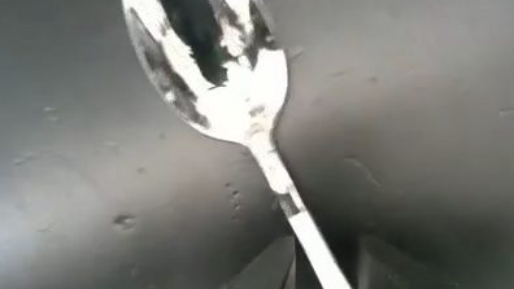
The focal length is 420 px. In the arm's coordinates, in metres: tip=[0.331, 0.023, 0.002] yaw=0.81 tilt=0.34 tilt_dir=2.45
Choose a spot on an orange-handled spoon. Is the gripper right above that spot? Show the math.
Orange-handled spoon: pixel (207, 33)
Where the gripper would land: (322, 248)
Error right in the picture ≈ -0.029 m
Error up in the picture ≈ 0.055 m
Picture right, in the arm's axes = (cos(yaw), sin(yaw)) = (cos(0.81), sin(0.81)) = (0.689, 0.724)
Picture up, in the arm's axes = (-sin(yaw), cos(yaw)) = (-0.724, 0.689)
Move = error right × picture right + error up × picture up = -0.029 × (0.689, 0.724) + 0.055 × (-0.724, 0.689) = (-0.060, 0.017) m
Goal = tip + move = (0.331, 0.023) + (-0.060, 0.017) = (0.271, 0.040) m
Length of the move = √((-0.060)² + 0.017²) = 0.062 m
Lined up (within 0.02 m)? 0.062 ≥ 0.02, so no
